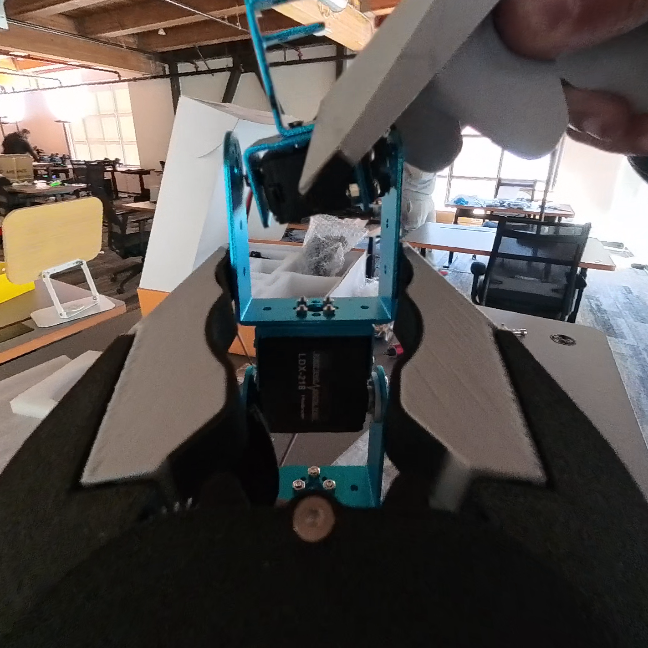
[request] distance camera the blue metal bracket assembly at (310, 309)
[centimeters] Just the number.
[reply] 13.3
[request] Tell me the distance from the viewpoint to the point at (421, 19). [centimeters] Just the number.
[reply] 7.2
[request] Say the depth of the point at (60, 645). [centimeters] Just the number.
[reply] 4.5
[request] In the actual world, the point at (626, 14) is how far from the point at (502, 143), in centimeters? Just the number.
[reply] 4.0
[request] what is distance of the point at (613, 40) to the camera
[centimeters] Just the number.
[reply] 10.8
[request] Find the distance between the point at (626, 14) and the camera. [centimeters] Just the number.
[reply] 8.3
